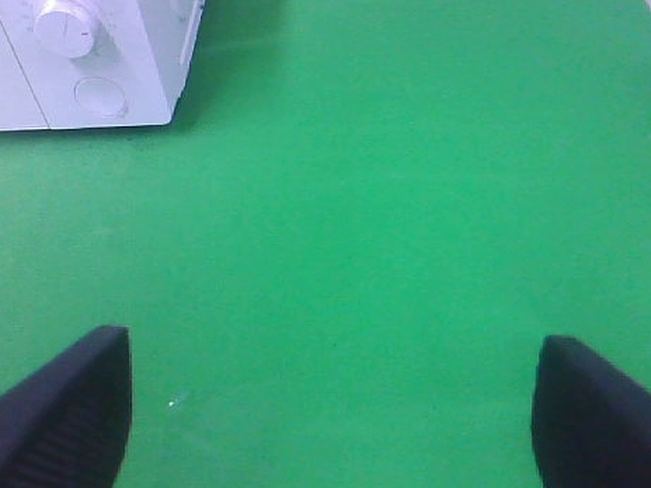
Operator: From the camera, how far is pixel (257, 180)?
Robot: In camera coordinates, pixel (257, 180) has a depth of 50.1cm.
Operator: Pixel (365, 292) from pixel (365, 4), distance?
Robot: Going straight from pixel (365, 292) to pixel (365, 4) covers 31.8cm.
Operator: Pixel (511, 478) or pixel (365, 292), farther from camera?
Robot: Of pixel (511, 478) and pixel (365, 292), the one sitting further away is pixel (365, 292).
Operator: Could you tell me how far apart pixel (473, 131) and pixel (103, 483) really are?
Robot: The vector from pixel (473, 131) to pixel (103, 483) has a length of 45.3cm.
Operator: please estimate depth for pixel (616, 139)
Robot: From the look of it, pixel (616, 139) is 50.9cm from the camera.
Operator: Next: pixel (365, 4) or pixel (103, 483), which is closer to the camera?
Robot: Between pixel (365, 4) and pixel (103, 483), the one more in the foreground is pixel (103, 483).
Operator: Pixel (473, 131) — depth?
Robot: From the lens, pixel (473, 131) is about 52.2cm away.
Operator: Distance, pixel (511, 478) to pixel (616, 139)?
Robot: The vector from pixel (511, 478) to pixel (616, 139) has a length of 27.1cm.
